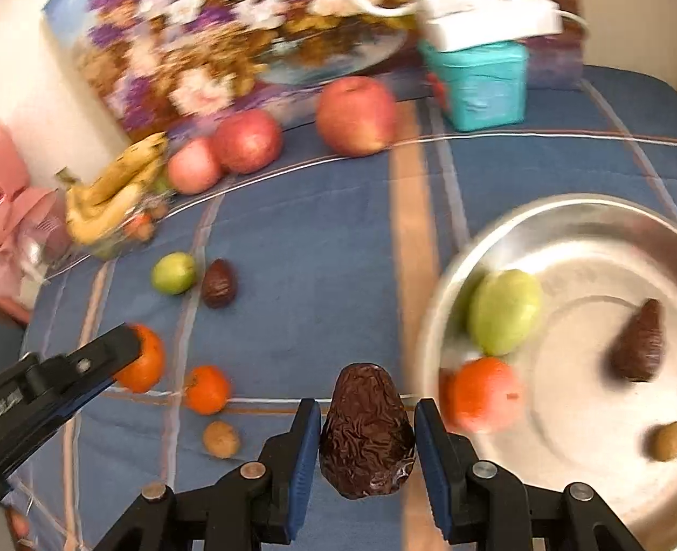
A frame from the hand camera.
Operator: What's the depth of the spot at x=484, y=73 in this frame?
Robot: From the lens, the spot at x=484, y=73 is about 21 cm away.
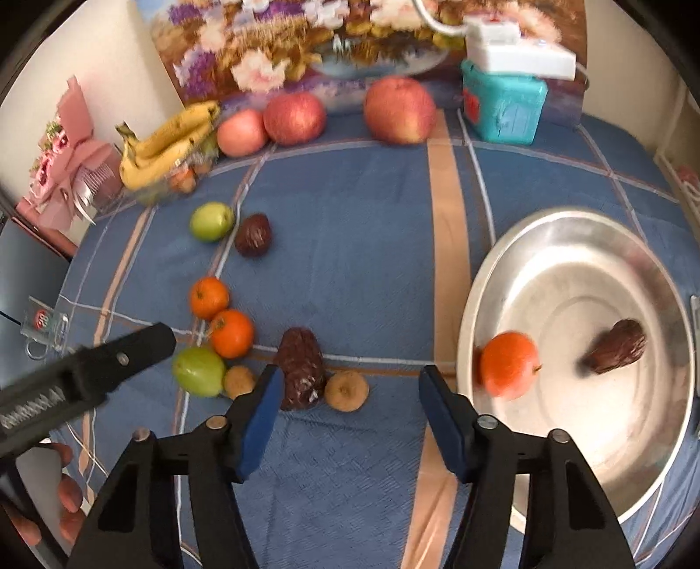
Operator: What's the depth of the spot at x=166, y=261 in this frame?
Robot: From the lens, the spot at x=166, y=261 is about 26 cm away.
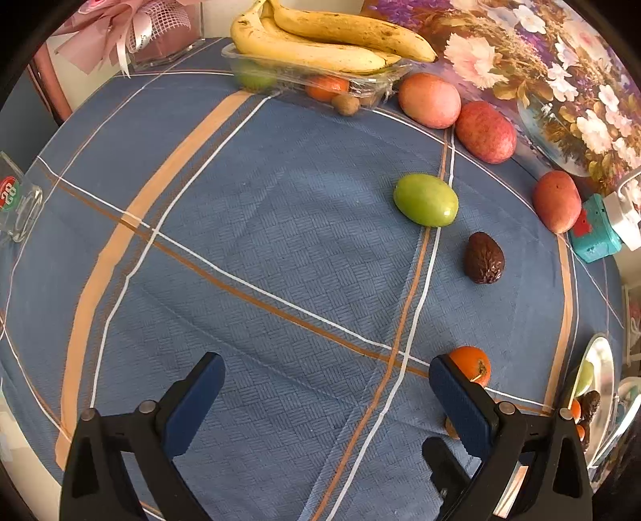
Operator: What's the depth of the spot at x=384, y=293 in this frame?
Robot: From the lens, the spot at x=384, y=293 is about 16 cm away.
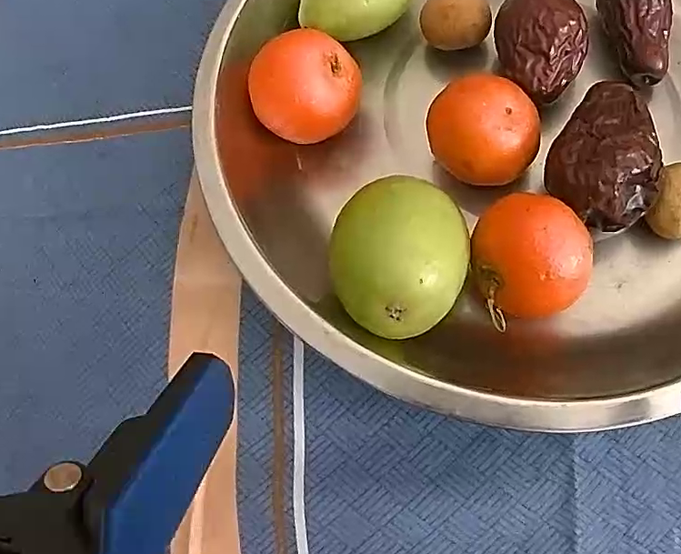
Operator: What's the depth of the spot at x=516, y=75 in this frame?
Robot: From the lens, the spot at x=516, y=75 is about 17 cm away.
